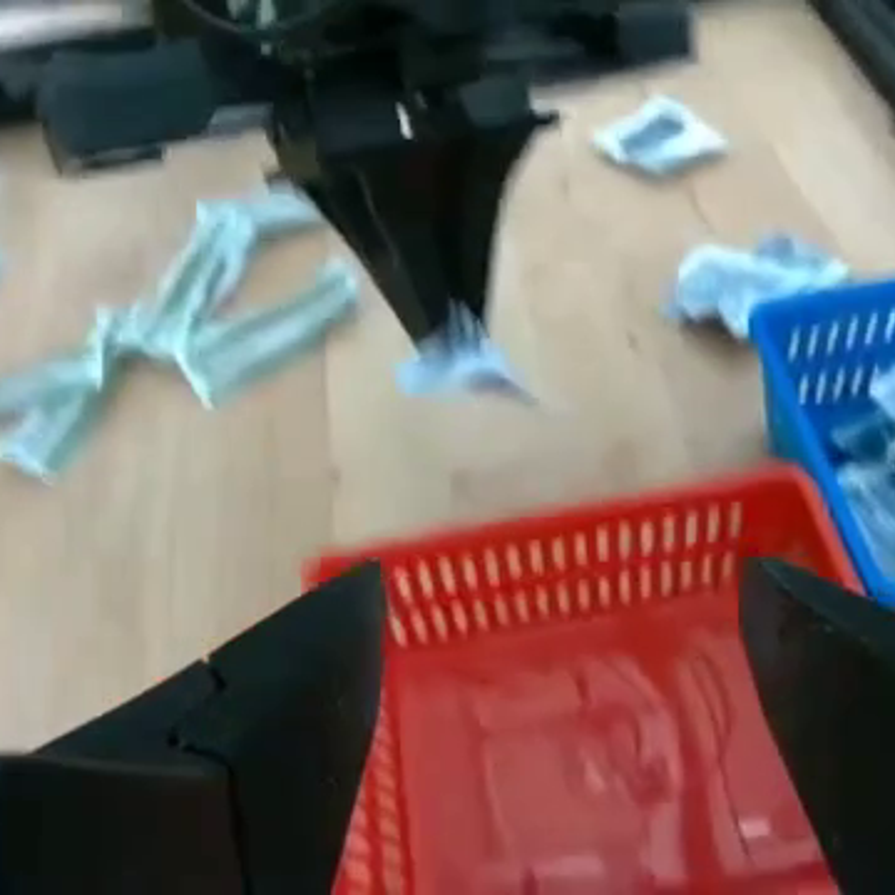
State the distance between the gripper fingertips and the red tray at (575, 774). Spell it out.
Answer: One hundred sixty-two millimetres.
